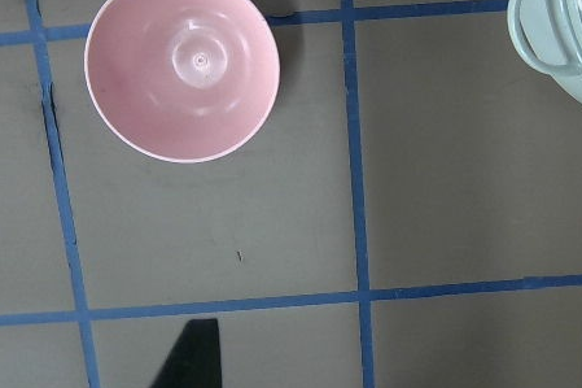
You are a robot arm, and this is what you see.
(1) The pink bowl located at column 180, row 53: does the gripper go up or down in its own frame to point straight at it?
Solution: up
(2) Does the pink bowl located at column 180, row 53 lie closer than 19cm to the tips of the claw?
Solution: no
